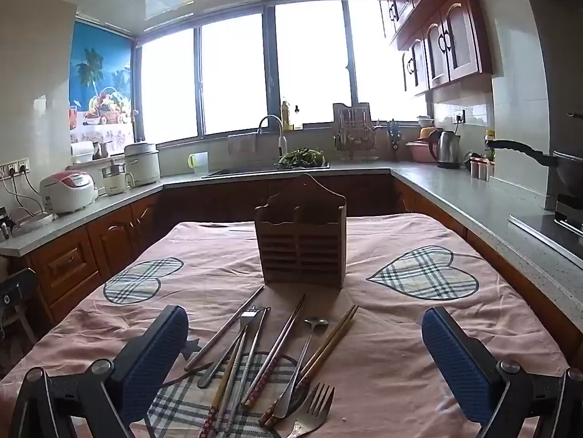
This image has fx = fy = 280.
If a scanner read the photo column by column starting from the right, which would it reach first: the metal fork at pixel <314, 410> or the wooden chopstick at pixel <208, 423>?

the metal fork

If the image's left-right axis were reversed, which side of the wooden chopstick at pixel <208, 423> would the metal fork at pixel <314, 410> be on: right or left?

left

